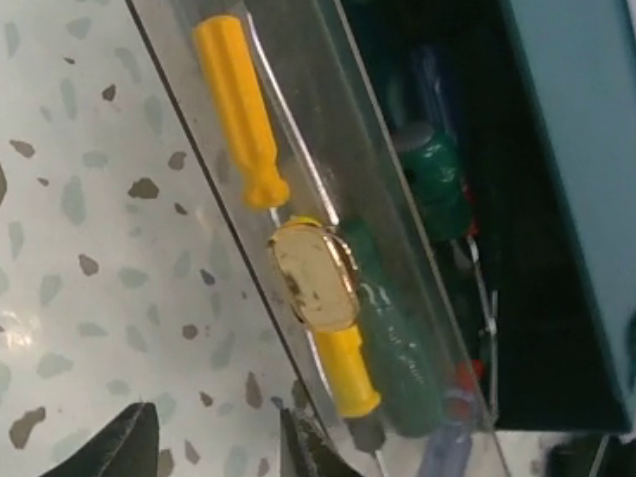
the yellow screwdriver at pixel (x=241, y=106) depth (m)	0.234
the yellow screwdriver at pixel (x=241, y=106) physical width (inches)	0.7
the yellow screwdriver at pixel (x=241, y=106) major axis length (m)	0.068
